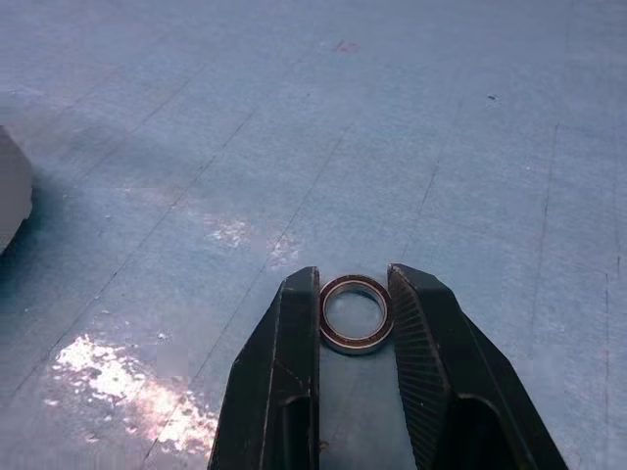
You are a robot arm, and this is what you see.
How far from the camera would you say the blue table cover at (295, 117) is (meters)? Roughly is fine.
0.17 m, roughly.
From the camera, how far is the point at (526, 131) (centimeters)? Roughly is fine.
Maybe 16 cm.
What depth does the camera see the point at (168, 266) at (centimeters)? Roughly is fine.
It's about 12 cm away.
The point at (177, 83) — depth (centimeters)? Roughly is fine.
I'd estimate 19 cm.
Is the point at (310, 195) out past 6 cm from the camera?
yes
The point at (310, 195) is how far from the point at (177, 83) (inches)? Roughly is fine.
About 4 in apart.
